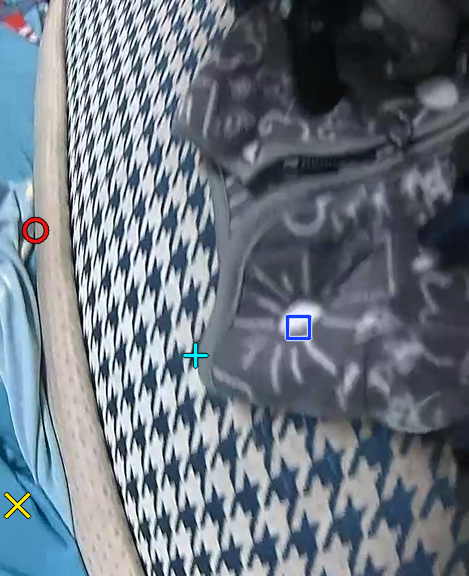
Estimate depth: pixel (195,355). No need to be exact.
Close to 24cm.
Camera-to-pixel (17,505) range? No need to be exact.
Its depth is about 26cm.
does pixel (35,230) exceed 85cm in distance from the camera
no
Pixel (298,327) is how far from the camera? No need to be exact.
15cm, roughly.
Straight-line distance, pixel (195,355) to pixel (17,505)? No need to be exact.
roughly 16cm
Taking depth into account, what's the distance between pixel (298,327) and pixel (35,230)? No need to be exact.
Roughly 29cm in a straight line.
